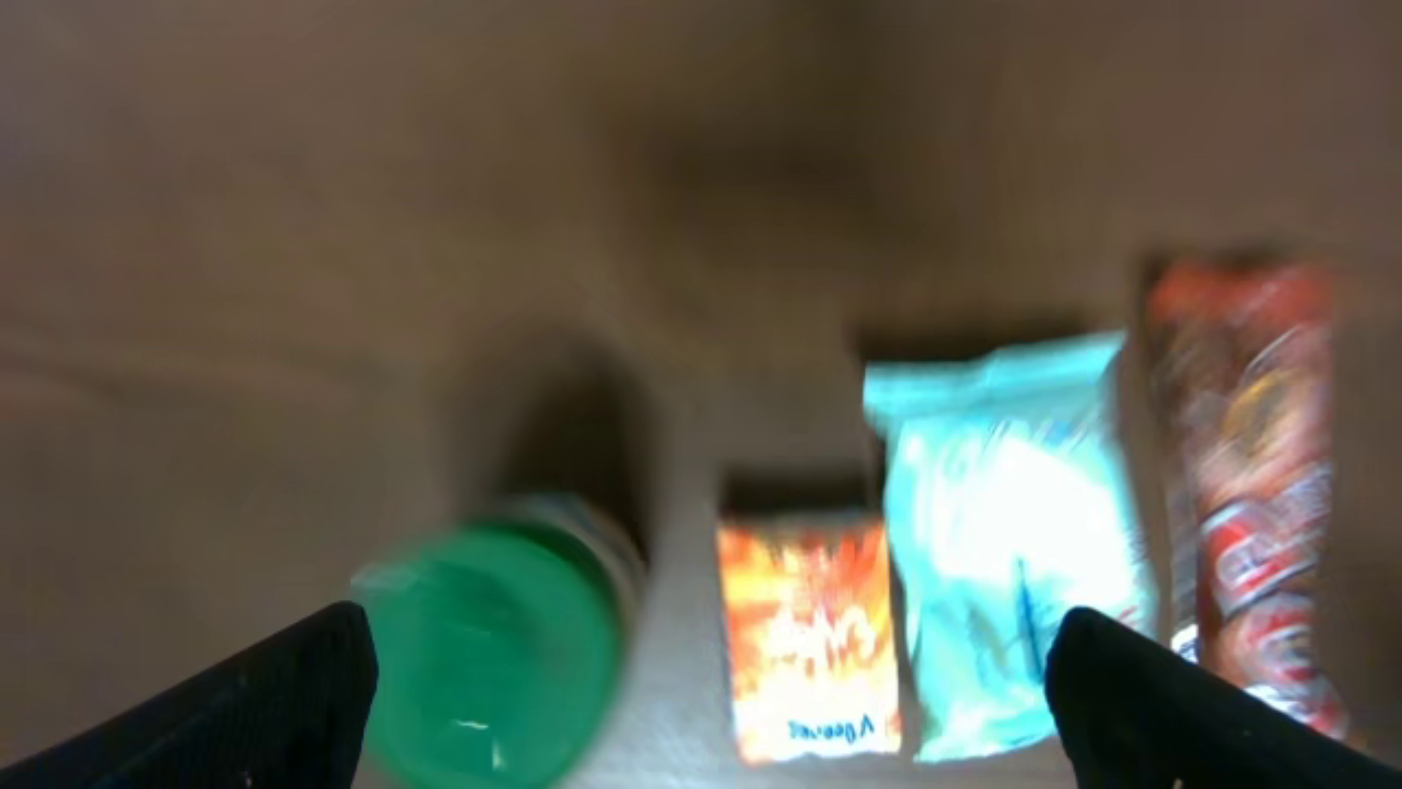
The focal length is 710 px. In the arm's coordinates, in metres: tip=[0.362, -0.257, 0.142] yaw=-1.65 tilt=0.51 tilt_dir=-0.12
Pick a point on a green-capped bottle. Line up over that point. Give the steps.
Green-capped bottle: pixel (493, 671)
Going straight down, the gripper lands at: (692, 514)
Error right in the picture ≈ -0.045 m
Error up in the picture ≈ -0.027 m
Picture right, in the arm's axes = (cos(yaw), sin(yaw)) = (cos(-1.65), sin(-1.65)) = (-0.079, -0.997)
Picture up, in the arm's axes = (-sin(yaw), cos(yaw)) = (0.997, -0.079)
Move = error right × picture right + error up × picture up = -0.045 × (-0.079, -0.997) + (-0.027) × (0.997, -0.079) = (-0.023, 0.047) m
New position = tip + move = (0.362, -0.257) + (-0.023, 0.047) = (0.339, -0.210) m
Length of the move = √((-0.023)² + 0.047²) = 0.052 m
Lined up to begin with (within 0.02 m)? 0.052 ≥ 0.02, so no
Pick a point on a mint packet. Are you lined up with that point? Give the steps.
Mint packet: pixel (1013, 557)
Going straight down, the gripper lands at: (692, 514)
Error right in the picture ≈ 0.100 m
Error up in the picture ≈ -0.010 m
Picture right, in the arm's axes = (cos(yaw), sin(yaw)) = (cos(-1.65), sin(-1.65)) = (-0.079, -0.997)
Picture up, in the arm's axes = (-sin(yaw), cos(yaw)) = (0.997, -0.079)
Move = error right × picture right + error up × picture up = 0.100 × (-0.079, -0.997) + (-0.010) × (0.997, -0.079) = (-0.018, -0.099) m
New position = tip + move = (0.362, -0.257) + (-0.018, -0.099) = (0.344, -0.356) m
Length of the move = √((-0.018)² + (-0.099)²) = 0.101 m
Lined up (within 0.02 m)? 0.101 ≥ 0.02, so no
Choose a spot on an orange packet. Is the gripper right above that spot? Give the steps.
Orange packet: pixel (809, 636)
Going straight down, the gripper lands at: (692, 514)
Error right in the picture ≈ 0.036 m
Error up in the picture ≈ -0.033 m
Picture right, in the arm's axes = (cos(yaw), sin(yaw)) = (cos(-1.65), sin(-1.65)) = (-0.079, -0.997)
Picture up, in the arm's axes = (-sin(yaw), cos(yaw)) = (0.997, -0.079)
Move = error right × picture right + error up × picture up = 0.036 × (-0.079, -0.997) + (-0.033) × (0.997, -0.079) = (-0.036, -0.033) m
New position = tip + move = (0.362, -0.257) + (-0.036, -0.033) = (0.326, -0.290) m
Length of the move = √((-0.036)² + (-0.033)²) = 0.049 m
Lined up (within 0.02 m)? 0.049 ≥ 0.02, so no
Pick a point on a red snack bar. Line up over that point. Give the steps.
Red snack bar: pixel (1249, 516)
Going straight down, the gripper lands at: (692, 514)
Error right in the picture ≈ 0.176 m
Error up in the picture ≈ 0.003 m
Picture right, in the arm's axes = (cos(yaw), sin(yaw)) = (cos(-1.65), sin(-1.65)) = (-0.079, -0.997)
Picture up, in the arm's axes = (-sin(yaw), cos(yaw)) = (0.997, -0.079)
Move = error right × picture right + error up × picture up = 0.176 × (-0.079, -0.997) + 0.003 × (0.997, -0.079) = (-0.011, -0.176) m
New position = tip + move = (0.362, -0.257) + (-0.011, -0.176) = (0.351, -0.433) m
Length of the move = √((-0.011)² + (-0.176)²) = 0.176 m
Lined up to begin with (within 0.02 m)? 0.176 ≥ 0.02, so no
